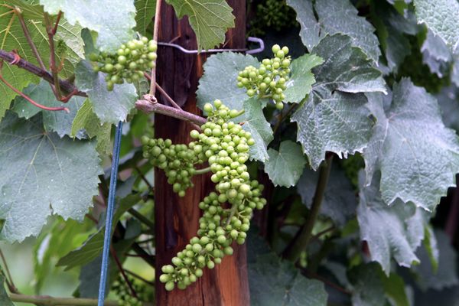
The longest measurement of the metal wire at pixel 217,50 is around 0.096 meters.
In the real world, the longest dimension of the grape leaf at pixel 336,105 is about 0.114 meters.
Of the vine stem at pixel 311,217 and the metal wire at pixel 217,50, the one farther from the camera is the vine stem.
